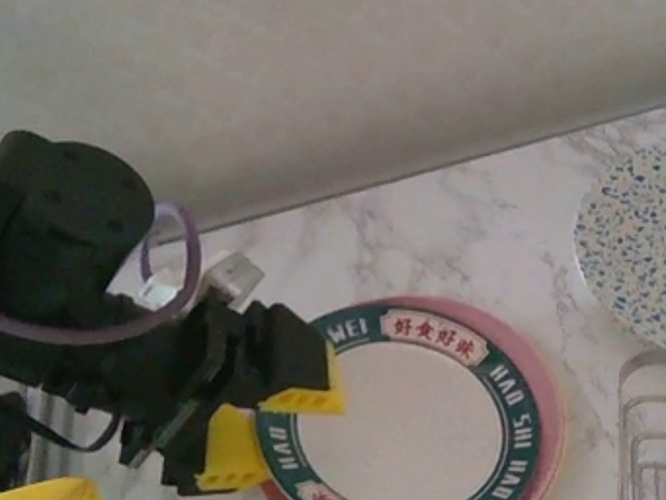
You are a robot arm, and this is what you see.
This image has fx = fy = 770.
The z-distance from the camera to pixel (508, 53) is 0.736 metres.
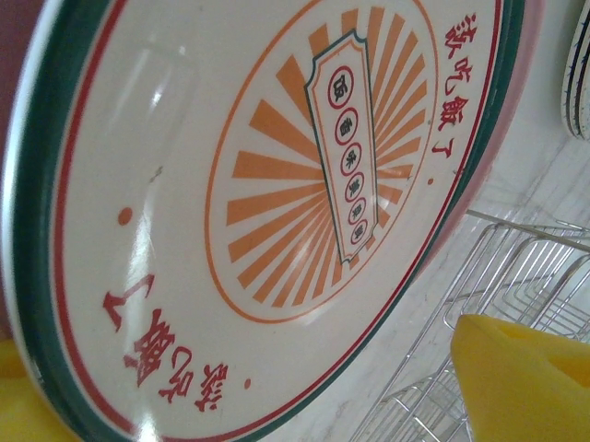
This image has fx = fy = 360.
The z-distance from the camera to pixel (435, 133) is 0.152 metres.
